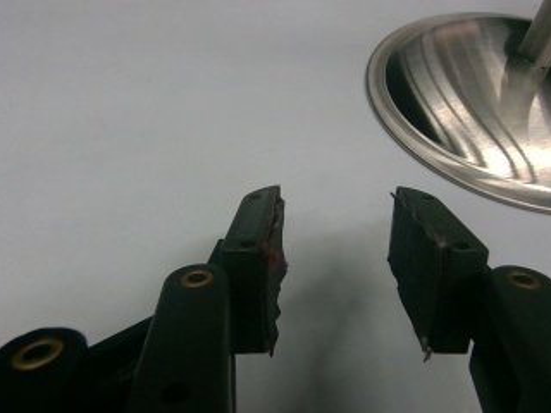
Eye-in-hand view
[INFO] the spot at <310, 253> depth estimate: 12.7 centimeters
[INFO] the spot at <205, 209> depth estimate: 14.1 centimeters
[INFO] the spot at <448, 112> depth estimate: 16.0 centimeters
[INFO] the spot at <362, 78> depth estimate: 18.4 centimeters
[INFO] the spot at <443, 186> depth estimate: 14.1 centimeters
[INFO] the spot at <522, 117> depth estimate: 15.4 centimeters
